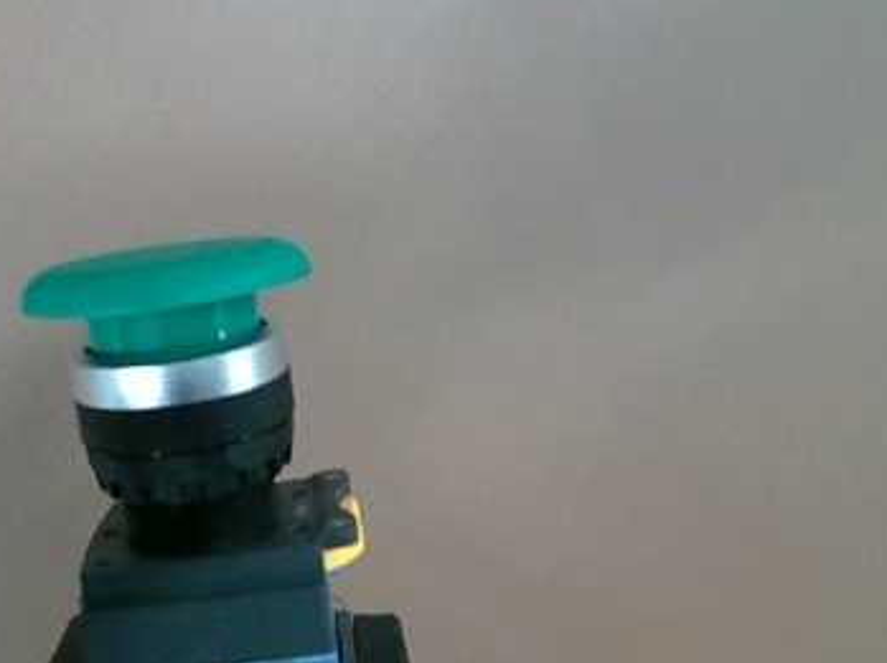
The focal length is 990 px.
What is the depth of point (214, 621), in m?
0.13
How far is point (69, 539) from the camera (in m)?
0.29
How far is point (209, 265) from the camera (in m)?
0.13
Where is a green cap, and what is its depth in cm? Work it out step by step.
Pixel: (171, 301)
Edge pixels: (64, 319), (295, 281)
Size in pixels = sqrt((295 - 64)^2 + (319 - 281)^2) = 234 px
Real size: about 3.2 cm
Distance = focal length * real size / size in pixels = 990 * 3.2 / 234 = 13.5 cm
